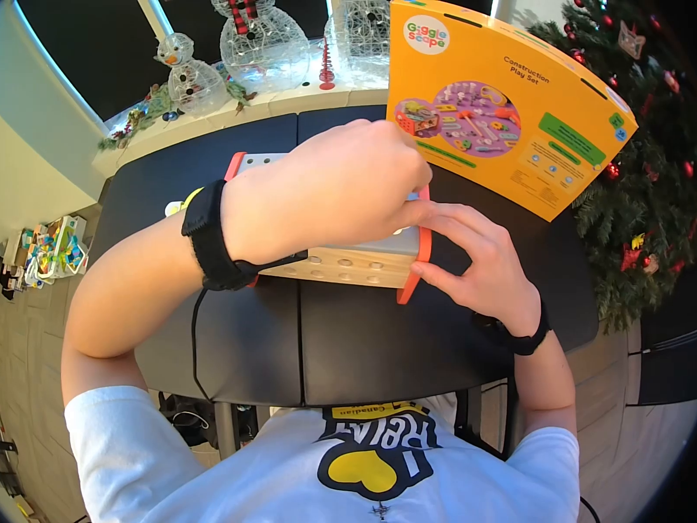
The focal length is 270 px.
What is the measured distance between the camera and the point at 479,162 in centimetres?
43.1

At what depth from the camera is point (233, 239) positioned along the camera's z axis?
135 millimetres

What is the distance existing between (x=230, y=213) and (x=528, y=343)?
315 mm

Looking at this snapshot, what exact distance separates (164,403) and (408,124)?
1.042 metres

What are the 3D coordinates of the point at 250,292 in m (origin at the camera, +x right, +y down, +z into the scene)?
(-0.161, 0.052, 0.422)

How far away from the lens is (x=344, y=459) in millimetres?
237

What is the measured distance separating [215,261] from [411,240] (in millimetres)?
194

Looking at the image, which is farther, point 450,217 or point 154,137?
point 154,137

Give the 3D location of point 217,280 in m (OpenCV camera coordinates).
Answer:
(-0.077, 0.012, 0.145)

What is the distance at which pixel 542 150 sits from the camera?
327mm

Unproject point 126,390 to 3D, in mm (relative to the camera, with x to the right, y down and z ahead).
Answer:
(-179, 110, 144)

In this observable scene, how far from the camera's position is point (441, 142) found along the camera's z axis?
1.427 feet

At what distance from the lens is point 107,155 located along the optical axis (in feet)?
3.898

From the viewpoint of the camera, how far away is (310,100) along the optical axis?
115.9 cm

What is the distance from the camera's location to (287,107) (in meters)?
1.203

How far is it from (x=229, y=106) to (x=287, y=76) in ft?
1.137

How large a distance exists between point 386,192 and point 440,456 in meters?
0.297

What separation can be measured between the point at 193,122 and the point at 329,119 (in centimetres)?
101.8

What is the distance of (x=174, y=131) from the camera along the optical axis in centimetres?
115.5
